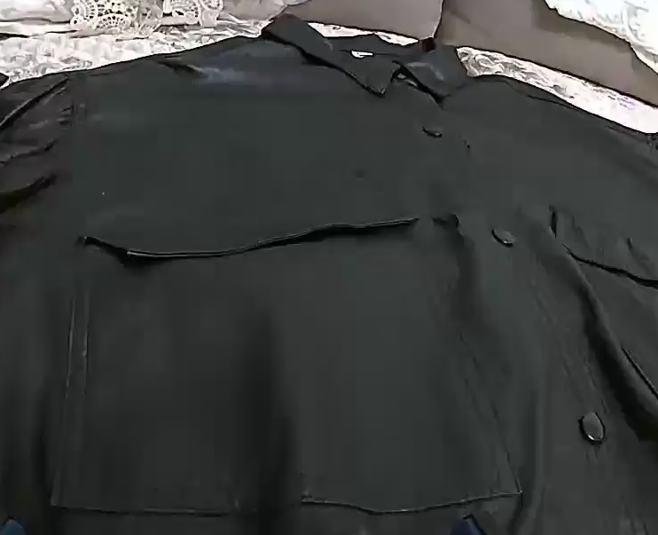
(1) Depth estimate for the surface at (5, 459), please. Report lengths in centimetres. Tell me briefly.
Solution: Roughly 16.5 cm from the viewpoint.
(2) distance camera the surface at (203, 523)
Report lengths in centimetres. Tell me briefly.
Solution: The surface at (203, 523) sits about 16.8 cm away.
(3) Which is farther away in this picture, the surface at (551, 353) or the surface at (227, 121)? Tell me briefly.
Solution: The surface at (227, 121) is the more distant one.
